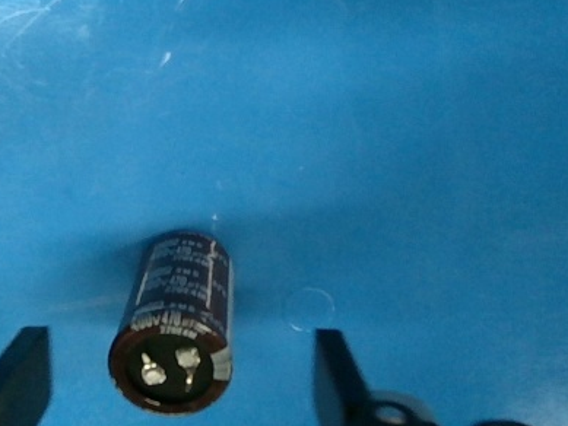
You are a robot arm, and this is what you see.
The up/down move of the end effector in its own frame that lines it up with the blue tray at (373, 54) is 9 cm up.
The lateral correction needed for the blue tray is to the right.
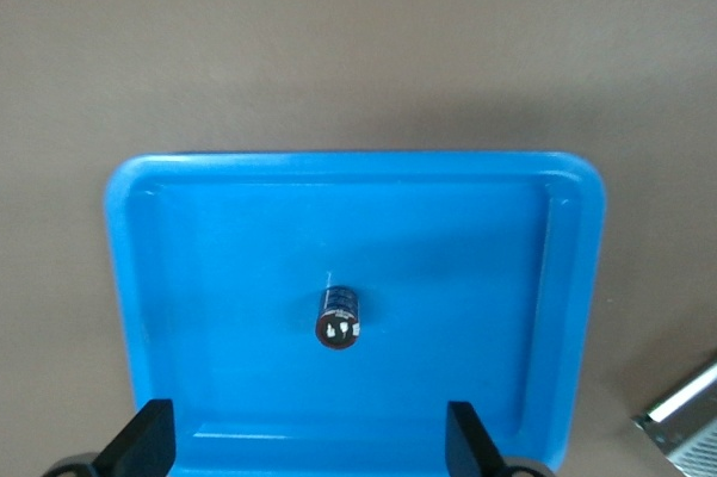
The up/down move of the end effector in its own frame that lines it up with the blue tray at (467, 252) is 5 cm up.
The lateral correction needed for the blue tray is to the right.
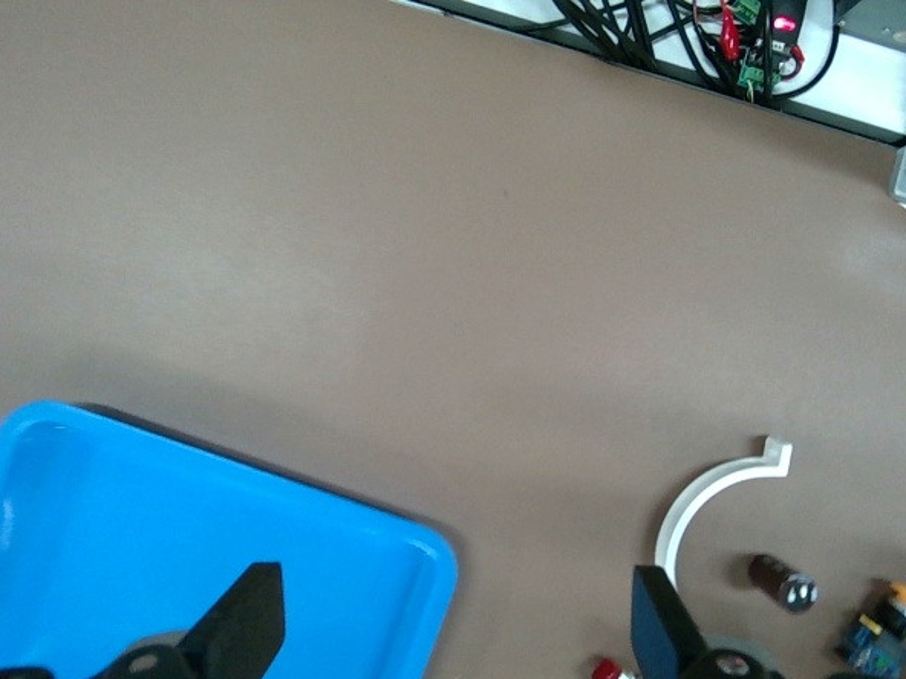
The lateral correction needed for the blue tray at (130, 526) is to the left.
